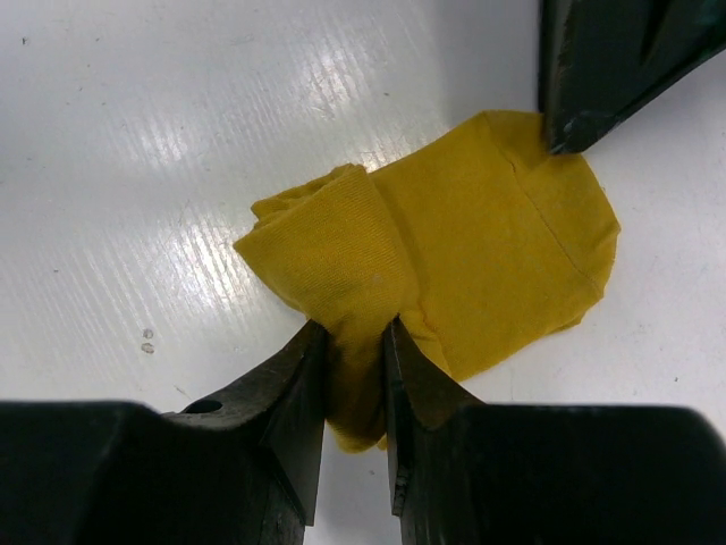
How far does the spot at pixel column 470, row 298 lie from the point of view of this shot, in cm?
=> Approximately 16.0 cm
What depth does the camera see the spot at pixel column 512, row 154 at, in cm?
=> Approximately 15.9 cm
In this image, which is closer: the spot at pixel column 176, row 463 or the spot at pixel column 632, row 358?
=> The spot at pixel column 176, row 463
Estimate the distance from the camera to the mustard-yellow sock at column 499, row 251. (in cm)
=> Approximately 16.1 cm
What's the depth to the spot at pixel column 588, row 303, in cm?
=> Approximately 16.0 cm
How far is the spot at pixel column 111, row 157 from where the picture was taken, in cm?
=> Approximately 16.2 cm
